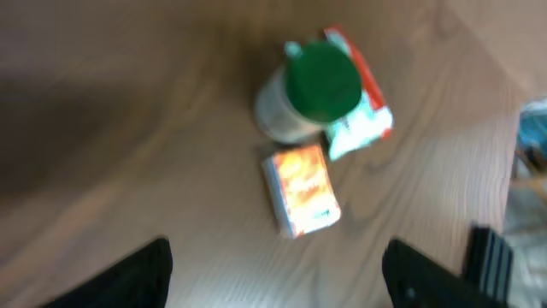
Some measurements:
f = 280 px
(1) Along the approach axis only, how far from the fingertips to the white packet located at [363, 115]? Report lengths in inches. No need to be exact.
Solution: 9
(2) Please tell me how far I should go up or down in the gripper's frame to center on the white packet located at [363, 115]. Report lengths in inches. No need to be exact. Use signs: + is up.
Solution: -1
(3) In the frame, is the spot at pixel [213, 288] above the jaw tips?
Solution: No
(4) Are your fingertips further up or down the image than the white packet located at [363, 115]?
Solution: Down
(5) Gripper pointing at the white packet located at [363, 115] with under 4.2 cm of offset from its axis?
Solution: No
